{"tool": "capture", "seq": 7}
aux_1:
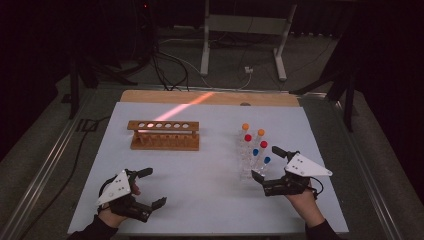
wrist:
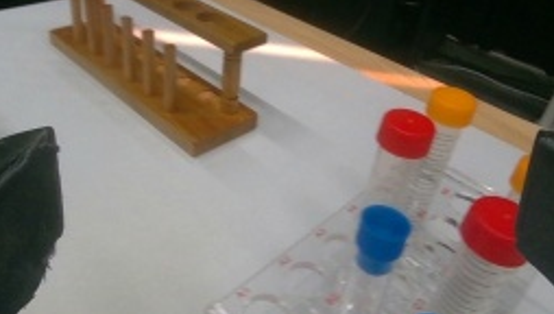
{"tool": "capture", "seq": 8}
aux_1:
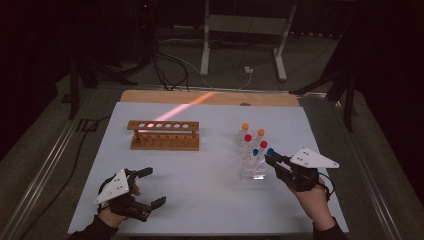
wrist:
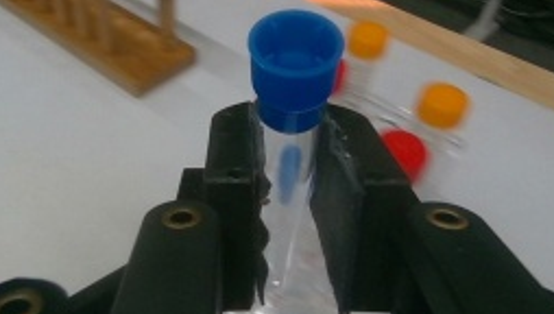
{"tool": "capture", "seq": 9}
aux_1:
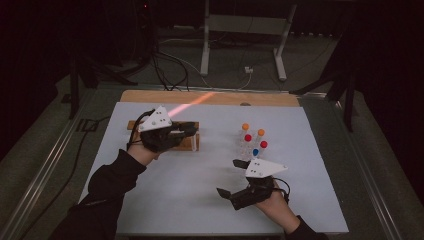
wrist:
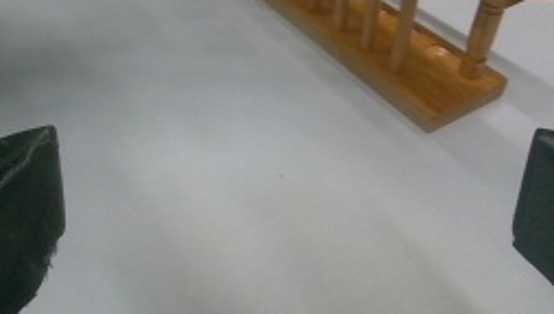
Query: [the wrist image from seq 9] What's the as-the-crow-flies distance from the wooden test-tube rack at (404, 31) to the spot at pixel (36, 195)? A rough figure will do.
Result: My estimate is 26 cm.
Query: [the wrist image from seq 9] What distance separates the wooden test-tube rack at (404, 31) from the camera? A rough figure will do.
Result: It's 29 cm away.
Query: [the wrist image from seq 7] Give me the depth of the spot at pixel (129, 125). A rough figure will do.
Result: 38 cm from the camera.
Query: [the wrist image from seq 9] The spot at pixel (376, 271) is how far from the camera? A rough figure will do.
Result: Maybe 24 cm.
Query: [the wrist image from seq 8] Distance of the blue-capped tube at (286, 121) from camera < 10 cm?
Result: Yes
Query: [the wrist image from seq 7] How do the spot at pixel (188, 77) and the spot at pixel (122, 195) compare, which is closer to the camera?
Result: The spot at pixel (122, 195) is nearer.
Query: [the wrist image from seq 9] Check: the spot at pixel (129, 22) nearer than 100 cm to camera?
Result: Yes
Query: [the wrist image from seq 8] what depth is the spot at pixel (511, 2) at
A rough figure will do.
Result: 186 cm, roughly.
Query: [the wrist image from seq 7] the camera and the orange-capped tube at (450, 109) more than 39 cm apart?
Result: No
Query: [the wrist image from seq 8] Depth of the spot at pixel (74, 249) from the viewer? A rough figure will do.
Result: The spot at pixel (74, 249) sits about 27 cm away.
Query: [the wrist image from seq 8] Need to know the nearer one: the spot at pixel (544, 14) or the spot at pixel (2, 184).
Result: Looks like the spot at pixel (2, 184).
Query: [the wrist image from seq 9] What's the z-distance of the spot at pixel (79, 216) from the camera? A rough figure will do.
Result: Close to 25 cm.
